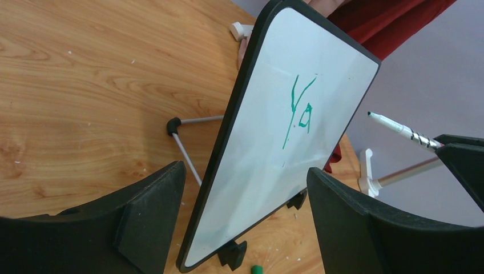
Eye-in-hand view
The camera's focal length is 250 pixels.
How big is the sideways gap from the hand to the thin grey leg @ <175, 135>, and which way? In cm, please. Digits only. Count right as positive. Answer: -8.1
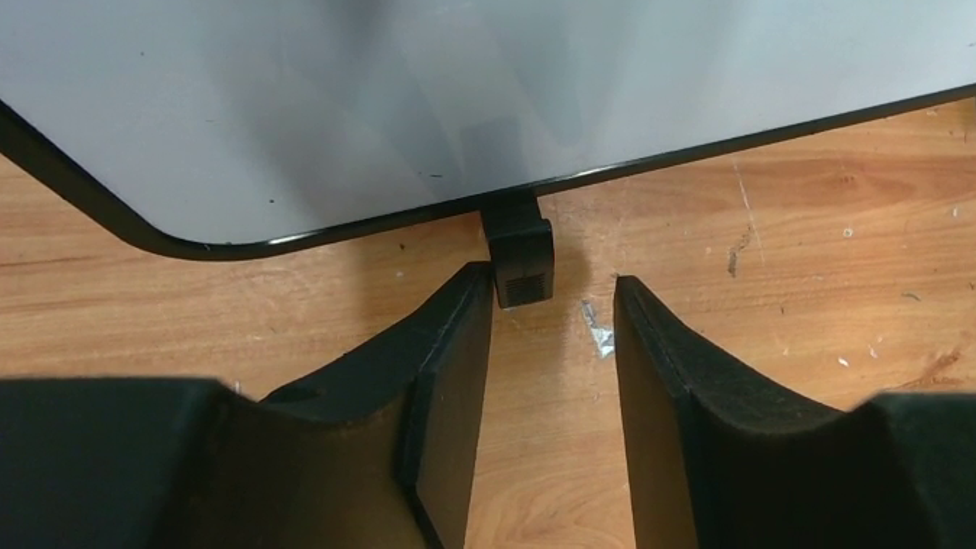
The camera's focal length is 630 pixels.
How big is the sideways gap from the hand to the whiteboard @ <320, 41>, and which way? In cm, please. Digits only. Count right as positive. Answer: -2.9
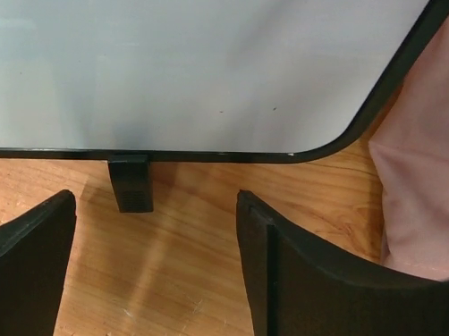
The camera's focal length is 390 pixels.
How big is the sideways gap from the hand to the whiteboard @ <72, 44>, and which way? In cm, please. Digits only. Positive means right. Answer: -2.0
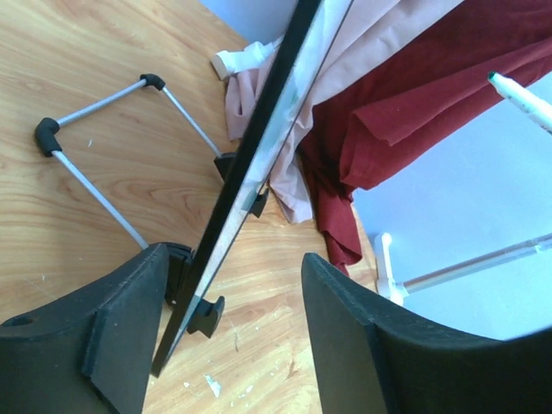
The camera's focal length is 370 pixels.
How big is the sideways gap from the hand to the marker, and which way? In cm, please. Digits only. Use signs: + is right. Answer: +15.9
